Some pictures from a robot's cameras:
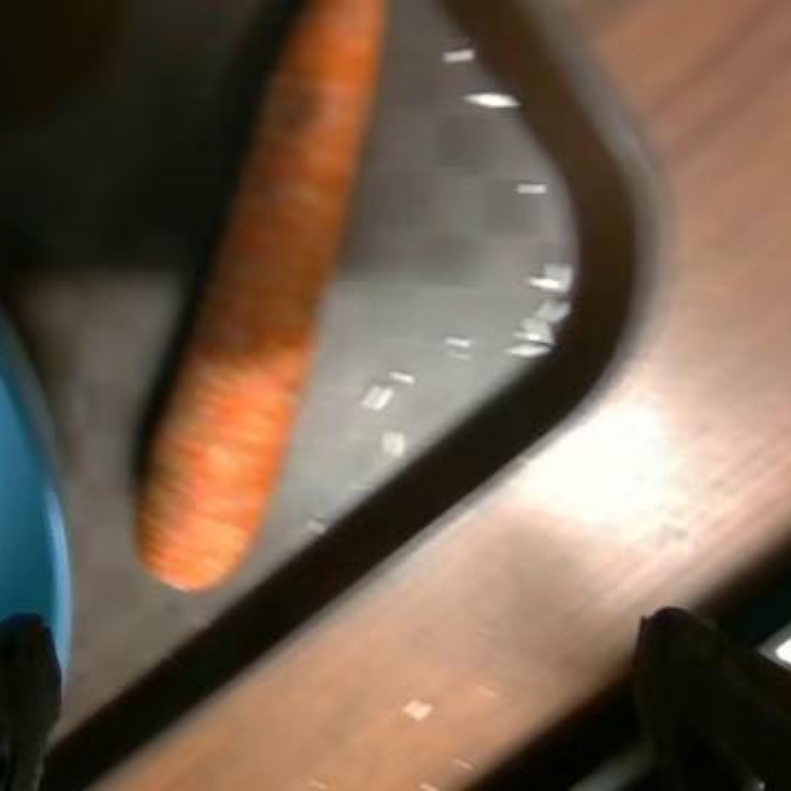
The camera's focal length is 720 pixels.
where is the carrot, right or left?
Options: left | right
left
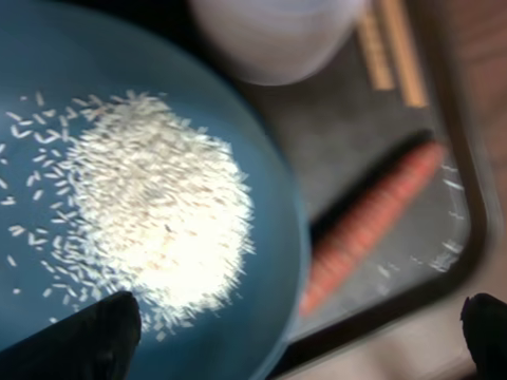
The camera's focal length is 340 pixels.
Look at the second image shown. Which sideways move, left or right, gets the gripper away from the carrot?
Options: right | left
left
